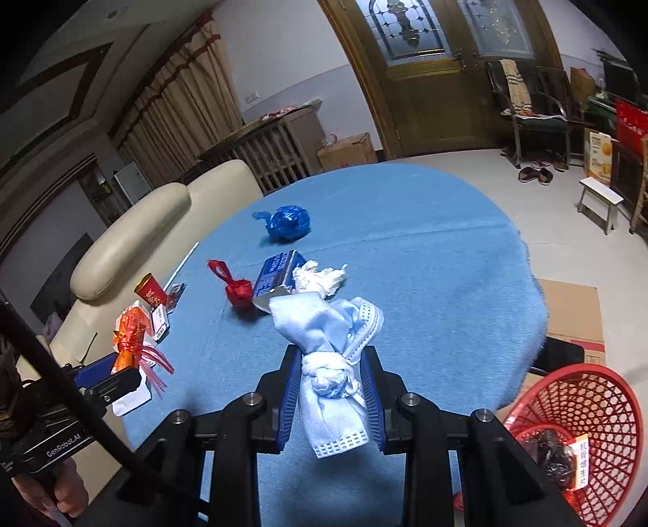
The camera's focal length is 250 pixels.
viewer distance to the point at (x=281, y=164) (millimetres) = 2058
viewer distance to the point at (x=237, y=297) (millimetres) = 323
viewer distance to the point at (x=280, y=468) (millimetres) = 188
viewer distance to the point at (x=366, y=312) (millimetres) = 122
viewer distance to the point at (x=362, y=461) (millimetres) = 172
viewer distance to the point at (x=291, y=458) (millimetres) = 193
